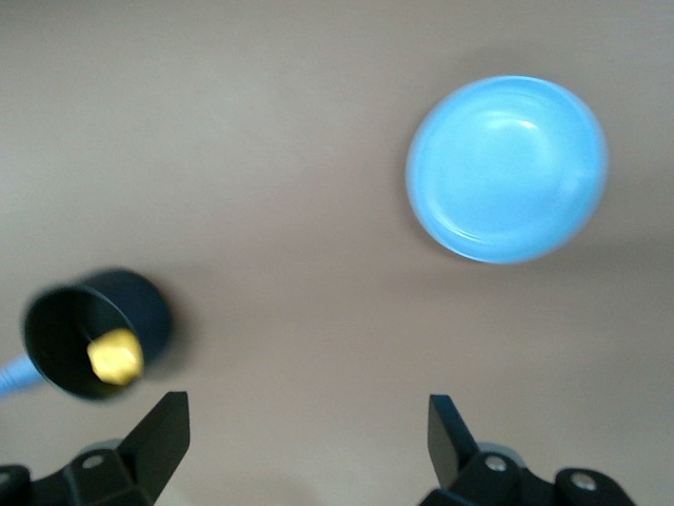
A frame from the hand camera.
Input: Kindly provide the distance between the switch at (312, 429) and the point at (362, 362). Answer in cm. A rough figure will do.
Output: I can't spot any switch.
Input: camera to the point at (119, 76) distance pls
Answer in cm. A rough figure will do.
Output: About 50 centimeters from the camera.
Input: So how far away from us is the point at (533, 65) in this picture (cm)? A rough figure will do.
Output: Somewhere near 43 centimeters.
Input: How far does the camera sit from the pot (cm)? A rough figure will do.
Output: The camera is 60 centimeters from the pot.
